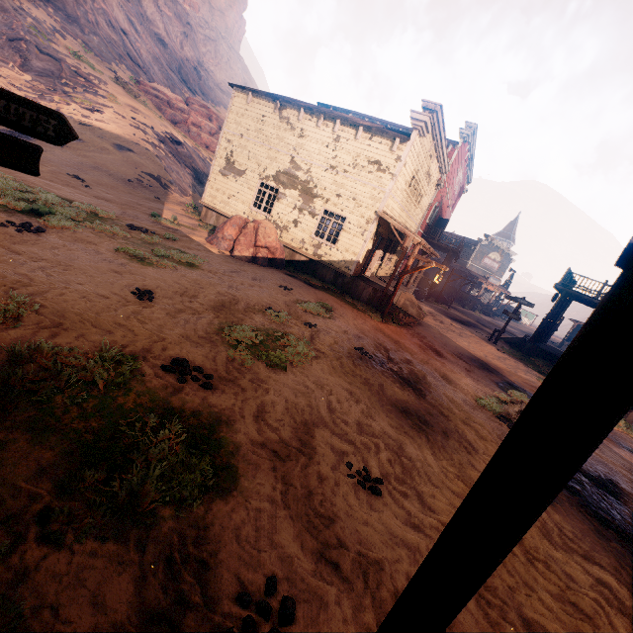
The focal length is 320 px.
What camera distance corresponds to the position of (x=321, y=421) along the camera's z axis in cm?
504

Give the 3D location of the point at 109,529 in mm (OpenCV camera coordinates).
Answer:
(-1651, 1698, 2521)

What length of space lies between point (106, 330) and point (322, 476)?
388 cm

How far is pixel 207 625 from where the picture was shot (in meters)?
2.23

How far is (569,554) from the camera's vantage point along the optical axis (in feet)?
14.7

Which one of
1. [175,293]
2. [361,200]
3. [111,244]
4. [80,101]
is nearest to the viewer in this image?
[175,293]

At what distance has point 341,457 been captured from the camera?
14.7ft

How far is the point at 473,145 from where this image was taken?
2561cm

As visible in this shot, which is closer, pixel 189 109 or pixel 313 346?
pixel 313 346

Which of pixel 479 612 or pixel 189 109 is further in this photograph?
pixel 189 109

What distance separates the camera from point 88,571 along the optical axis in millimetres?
2254

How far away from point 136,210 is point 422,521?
15.6 metres

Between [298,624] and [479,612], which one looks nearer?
[298,624]

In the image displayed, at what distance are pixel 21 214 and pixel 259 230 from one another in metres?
7.92

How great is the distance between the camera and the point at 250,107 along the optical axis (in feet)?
53.5

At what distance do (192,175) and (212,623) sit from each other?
32.3m

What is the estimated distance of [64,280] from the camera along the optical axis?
587 centimetres

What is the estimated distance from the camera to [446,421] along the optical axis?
692cm

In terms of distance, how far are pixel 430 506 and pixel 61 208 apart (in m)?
12.2

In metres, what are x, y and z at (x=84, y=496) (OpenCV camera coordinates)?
(-1.95, 1.51, 2.65)

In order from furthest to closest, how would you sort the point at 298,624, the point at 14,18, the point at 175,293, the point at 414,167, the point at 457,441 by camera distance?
1. the point at 14,18
2. the point at 414,167
3. the point at 175,293
4. the point at 457,441
5. the point at 298,624

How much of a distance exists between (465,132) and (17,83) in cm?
3162

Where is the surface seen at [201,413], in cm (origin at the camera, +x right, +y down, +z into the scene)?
(-149, 126, 410)
